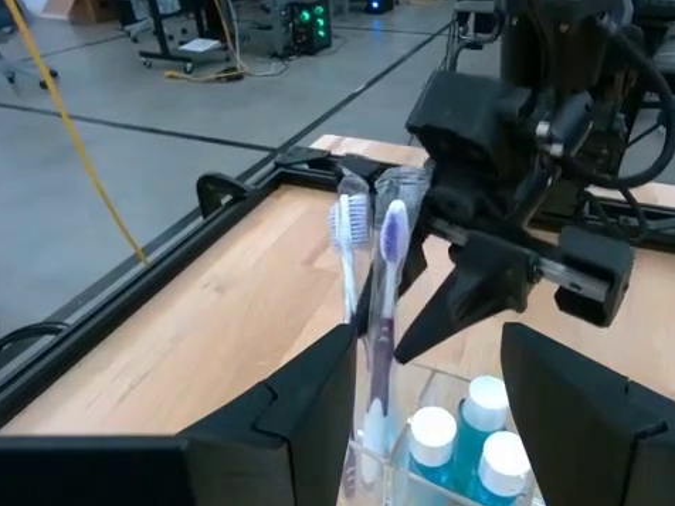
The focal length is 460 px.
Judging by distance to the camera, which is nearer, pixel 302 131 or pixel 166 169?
pixel 166 169

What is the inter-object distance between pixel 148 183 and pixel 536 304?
241.8 centimetres

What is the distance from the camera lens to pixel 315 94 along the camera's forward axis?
3.529 metres

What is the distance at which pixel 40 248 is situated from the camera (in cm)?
205.3

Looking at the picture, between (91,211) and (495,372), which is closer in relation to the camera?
(495,372)

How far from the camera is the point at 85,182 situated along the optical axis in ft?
8.351

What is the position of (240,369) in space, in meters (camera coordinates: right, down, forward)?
(-0.077, 0.094, 0.380)

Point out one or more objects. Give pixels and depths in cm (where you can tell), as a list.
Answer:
- white-headed toothbrush (349,227): 26.0 cm
- purple brush (393,245)

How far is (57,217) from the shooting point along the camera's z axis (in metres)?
2.256

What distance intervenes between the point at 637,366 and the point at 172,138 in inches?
119.79

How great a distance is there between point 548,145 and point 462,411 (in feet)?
0.478

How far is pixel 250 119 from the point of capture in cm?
317.5

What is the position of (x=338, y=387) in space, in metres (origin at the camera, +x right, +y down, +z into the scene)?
(0.000, 0.024, 0.083)

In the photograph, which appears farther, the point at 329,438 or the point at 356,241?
the point at 356,241

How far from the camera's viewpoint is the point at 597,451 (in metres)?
0.062

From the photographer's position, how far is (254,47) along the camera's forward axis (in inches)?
181.29

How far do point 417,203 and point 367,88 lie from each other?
11.717 feet

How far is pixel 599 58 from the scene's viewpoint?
21.3 cm
